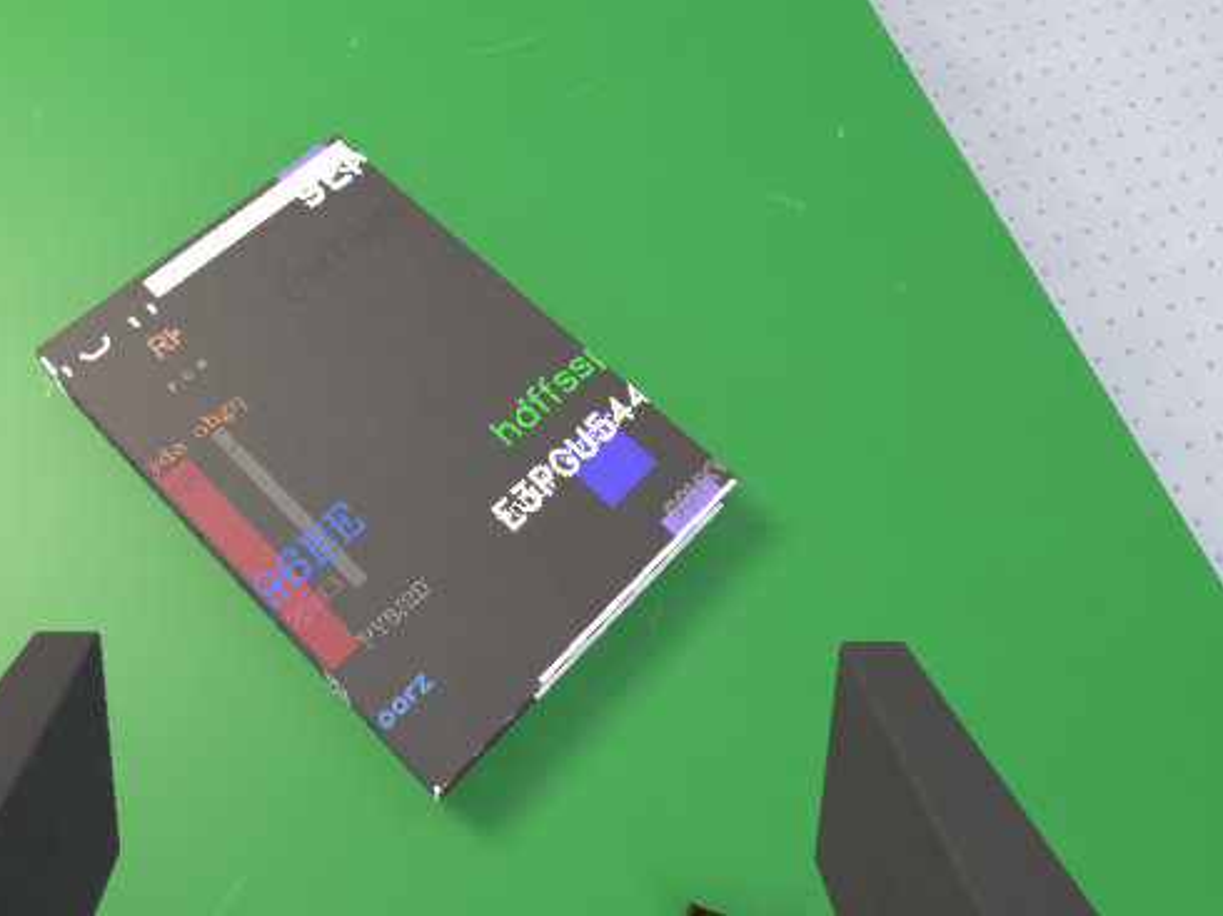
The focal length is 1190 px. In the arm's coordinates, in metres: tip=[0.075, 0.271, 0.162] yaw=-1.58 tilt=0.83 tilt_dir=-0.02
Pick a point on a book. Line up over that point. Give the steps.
Book: pixel (388, 453)
Where the gripper would land if it went straight down: below the picture
Gap right in the picture ≈ -0.024 m
Gap up in the picture ≈ 0.127 m
Picture right, in the arm's axes = (cos(yaw), sin(yaw)) = (cos(-1.58), sin(-1.58)) = (-0.009, -1.000)
Picture up, in the arm's axes = (-sin(yaw), cos(yaw)) = (1.000, -0.009)
Move = gap right × picture right + gap up × picture up = -0.024 × (-0.009, -1.000) + 0.127 × (1.000, -0.009) = (0.127, 0.023) m
Target = tip + move = (0.075, 0.271) + (0.127, 0.023) = (0.202, 0.294) m
Distance to move = √(0.127² + 0.023²) = 0.129 m
Lined up before moving (within 0.02 m)? 0.129 ≥ 0.02, so no
